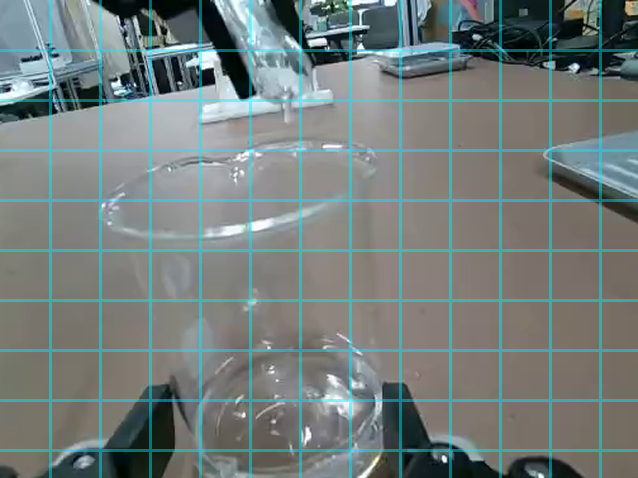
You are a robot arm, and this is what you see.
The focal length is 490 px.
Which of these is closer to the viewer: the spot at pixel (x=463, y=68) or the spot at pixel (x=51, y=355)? the spot at pixel (x=51, y=355)
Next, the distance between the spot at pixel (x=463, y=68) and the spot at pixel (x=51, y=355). 89.4 cm
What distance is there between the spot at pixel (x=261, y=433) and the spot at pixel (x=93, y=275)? 22.7 cm
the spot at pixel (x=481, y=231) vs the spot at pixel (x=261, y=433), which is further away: the spot at pixel (x=481, y=231)
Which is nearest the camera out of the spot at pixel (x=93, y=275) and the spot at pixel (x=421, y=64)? the spot at pixel (x=93, y=275)
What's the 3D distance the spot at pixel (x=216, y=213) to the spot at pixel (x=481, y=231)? 20.6 cm
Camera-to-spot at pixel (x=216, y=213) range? 14.6 cm
